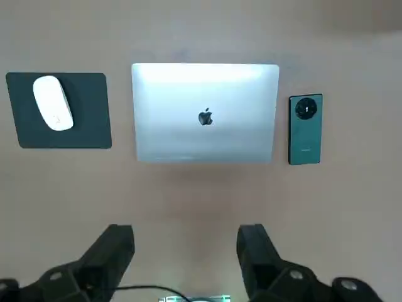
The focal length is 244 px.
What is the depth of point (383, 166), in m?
0.58
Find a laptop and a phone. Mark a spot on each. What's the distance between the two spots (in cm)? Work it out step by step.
Laptop: at (206, 135), depth ~ 54.0 cm
Phone: at (306, 142), depth ~ 55.1 cm
Offset across the image ~ 22.8 cm
Depth offset = 55.1 - 54.0 = 1.1 cm
Straight-line distance = sqrt(offset across the image**2 + depth offset**2) = sqrt(22.8**2 + 1.1**2) = 22.8 cm
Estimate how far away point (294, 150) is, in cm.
55.6
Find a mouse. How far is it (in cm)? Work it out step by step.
Location: (54, 104)
Edge pixels: (43, 76), (61, 130)
Size in the image = sqrt((61 - 43)**2 + (130 - 76)**2) = 57 px
Actual size ~ 11.3 cm
Depth = focal length * actual size / size in the image = 244 * 11.3 / 57 = 48.4 cm
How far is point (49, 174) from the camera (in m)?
0.57
